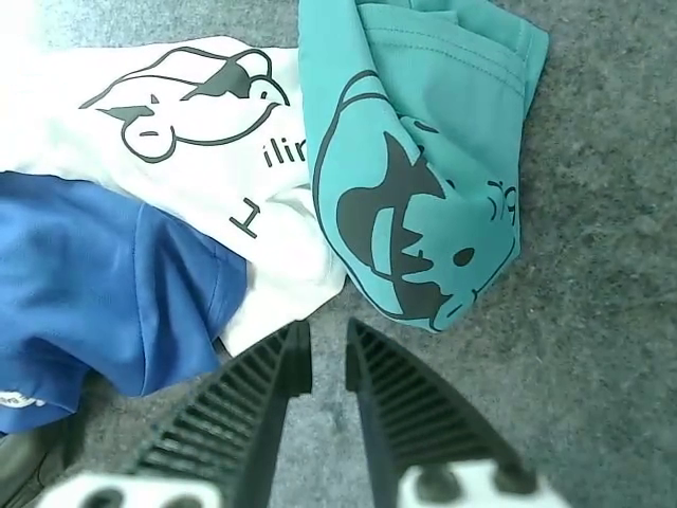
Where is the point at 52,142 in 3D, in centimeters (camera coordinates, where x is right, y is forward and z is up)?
(-13.4, 22.7, 5.4)

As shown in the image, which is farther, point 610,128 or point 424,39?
point 610,128

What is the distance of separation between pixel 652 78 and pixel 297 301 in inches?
8.99

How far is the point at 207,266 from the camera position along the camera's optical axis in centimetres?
25.6

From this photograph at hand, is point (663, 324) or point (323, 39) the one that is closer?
point (323, 39)

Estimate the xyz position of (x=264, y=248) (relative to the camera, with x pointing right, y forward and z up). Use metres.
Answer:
(-0.038, 0.256, 0.004)

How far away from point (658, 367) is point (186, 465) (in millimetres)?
262

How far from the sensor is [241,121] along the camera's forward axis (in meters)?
0.26

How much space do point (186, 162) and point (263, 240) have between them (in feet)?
0.19

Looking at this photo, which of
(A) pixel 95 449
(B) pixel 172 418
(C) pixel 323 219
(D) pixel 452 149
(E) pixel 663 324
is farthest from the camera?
(A) pixel 95 449

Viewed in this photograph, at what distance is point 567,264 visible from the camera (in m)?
0.26

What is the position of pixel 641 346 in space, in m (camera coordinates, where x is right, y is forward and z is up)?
(0.162, 0.255, -0.048)

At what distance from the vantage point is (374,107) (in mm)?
190

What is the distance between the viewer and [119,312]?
0.24 metres

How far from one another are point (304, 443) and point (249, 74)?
209mm

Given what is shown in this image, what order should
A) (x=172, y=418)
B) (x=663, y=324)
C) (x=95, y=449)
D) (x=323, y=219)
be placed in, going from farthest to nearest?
(x=95, y=449) → (x=663, y=324) → (x=323, y=219) → (x=172, y=418)

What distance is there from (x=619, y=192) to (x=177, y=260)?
0.24 meters

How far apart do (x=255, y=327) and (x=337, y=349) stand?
0.05m

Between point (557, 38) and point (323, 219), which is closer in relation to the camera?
point (323, 219)

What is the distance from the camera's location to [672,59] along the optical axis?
0.26 metres

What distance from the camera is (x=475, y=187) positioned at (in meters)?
0.20

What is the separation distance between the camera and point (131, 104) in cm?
25.7

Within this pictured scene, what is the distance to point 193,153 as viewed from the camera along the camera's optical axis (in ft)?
0.83
